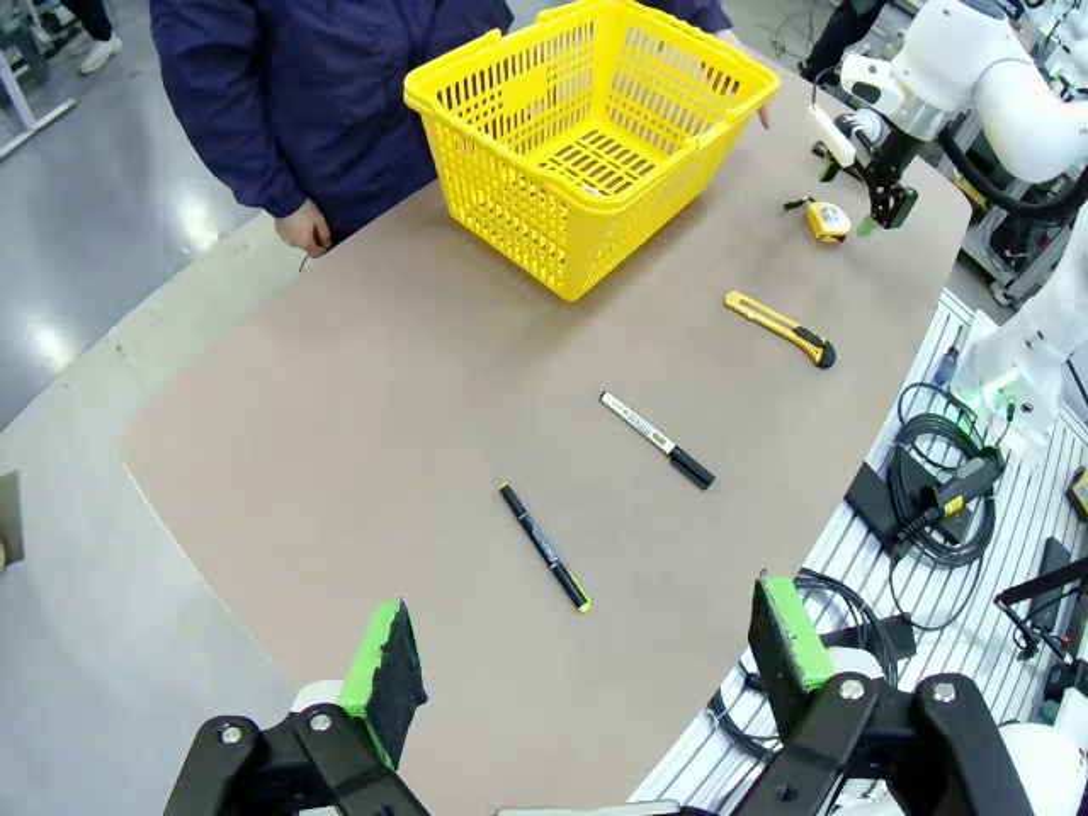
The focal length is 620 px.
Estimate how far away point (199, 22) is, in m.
0.524
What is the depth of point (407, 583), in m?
0.507
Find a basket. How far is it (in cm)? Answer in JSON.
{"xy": [580, 126], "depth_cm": 77.2}
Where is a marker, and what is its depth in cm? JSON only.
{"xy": [685, 463], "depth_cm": 57.3}
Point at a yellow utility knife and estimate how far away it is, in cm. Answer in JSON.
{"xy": [821, 352], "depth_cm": 64.4}
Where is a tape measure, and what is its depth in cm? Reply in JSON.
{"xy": [828, 225], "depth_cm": 73.1}
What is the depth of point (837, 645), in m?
0.634
